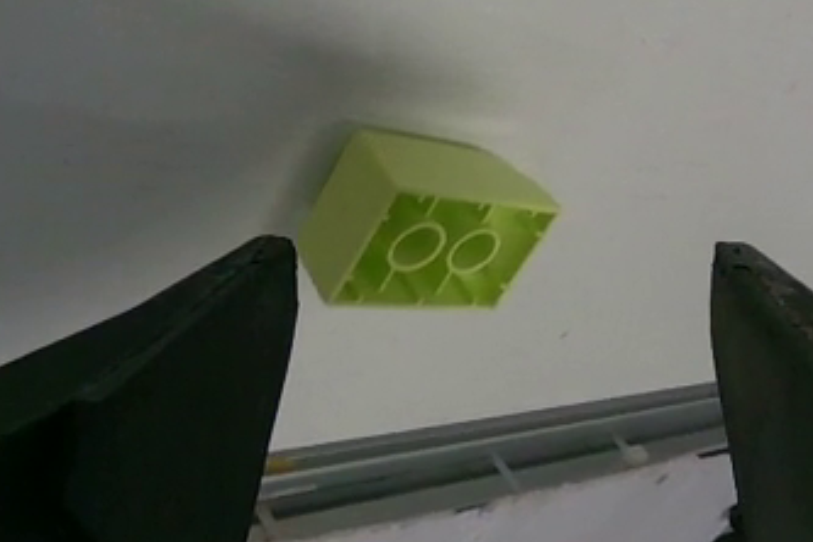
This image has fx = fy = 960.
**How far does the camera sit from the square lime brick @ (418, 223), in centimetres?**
approximately 19.4 centimetres

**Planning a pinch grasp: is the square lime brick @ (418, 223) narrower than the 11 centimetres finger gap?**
yes

